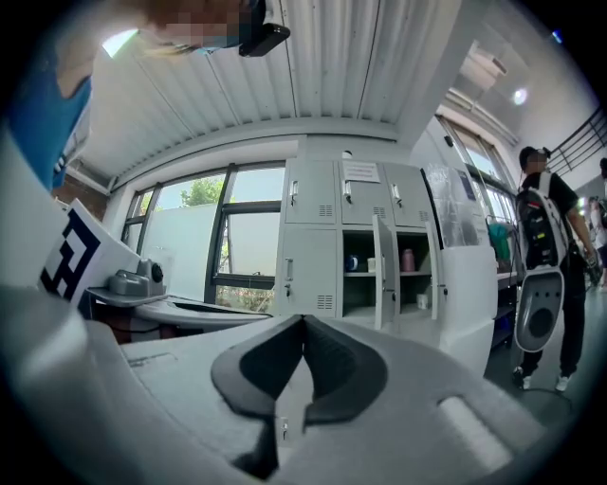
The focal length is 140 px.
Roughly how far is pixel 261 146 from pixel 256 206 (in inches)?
29.97

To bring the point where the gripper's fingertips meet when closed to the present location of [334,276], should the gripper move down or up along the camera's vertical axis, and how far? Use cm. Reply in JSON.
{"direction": "down", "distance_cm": 10.4}

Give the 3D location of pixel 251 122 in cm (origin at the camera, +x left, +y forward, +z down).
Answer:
(67.8, 145.0, -153.5)

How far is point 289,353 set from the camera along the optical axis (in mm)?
87

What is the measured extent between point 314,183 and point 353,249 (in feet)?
1.652

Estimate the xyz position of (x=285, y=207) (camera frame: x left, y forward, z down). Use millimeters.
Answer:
(102, 750, -186)

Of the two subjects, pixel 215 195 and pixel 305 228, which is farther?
pixel 215 195

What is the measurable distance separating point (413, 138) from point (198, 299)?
10.536 feet

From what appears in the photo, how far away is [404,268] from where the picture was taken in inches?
28.27

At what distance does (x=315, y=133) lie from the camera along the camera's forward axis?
1.440 meters

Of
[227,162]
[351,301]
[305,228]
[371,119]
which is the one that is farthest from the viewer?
[227,162]

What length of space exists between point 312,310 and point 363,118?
210.5cm

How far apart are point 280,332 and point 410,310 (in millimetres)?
866

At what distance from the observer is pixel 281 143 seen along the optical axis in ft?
4.874

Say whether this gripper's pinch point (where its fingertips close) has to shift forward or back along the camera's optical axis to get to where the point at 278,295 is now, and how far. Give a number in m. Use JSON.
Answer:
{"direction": "forward", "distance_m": 0.536}

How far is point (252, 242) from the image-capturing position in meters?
1.559

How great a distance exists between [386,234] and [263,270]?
4.095 ft

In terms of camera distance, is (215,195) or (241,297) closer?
(241,297)

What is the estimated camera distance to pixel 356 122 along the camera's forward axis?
4.462ft

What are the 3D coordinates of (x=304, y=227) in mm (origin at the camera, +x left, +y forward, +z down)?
(0, 716, -75)

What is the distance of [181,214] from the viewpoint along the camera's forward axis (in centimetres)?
172.0

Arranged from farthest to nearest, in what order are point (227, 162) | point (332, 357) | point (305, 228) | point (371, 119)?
point (227, 162), point (371, 119), point (305, 228), point (332, 357)

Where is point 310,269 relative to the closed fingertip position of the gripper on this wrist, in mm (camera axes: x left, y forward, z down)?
(-34, 558, 74)

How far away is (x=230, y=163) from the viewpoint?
1.746 metres

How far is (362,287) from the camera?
1015mm

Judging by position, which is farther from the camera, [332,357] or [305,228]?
[305,228]

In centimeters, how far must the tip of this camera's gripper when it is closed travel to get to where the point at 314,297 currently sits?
56.5
